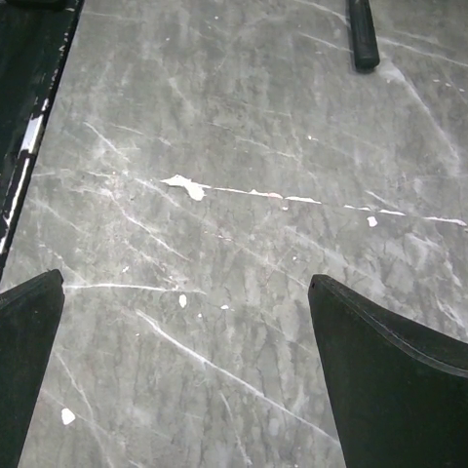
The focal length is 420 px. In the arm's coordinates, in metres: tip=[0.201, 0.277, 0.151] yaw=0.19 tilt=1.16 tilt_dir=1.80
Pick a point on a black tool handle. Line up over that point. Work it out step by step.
Black tool handle: at (363, 31)
Where the gripper would land: (207, 319)
Error right in the picture ~ 0.121 m
Error up in the picture ~ 0.216 m
Picture right, in the arm's axes = (cos(yaw), sin(yaw)) = (cos(0.19), sin(0.19)) = (0.982, 0.189)
Picture up, in the arm's axes = (-sin(yaw), cos(yaw)) = (-0.189, 0.982)
Move = error right * picture right + error up * picture up = 0.121 * (0.982, 0.189) + 0.216 * (-0.189, 0.982) = (0.078, 0.235) m
New position = tip + move = (0.201, 0.277) + (0.078, 0.235) = (0.279, 0.512) m
Distance to move = sqrt(0.078**2 + 0.235**2) = 0.248 m
Lined up before moving (within 0.02 m)? 0.248 >= 0.02, so no
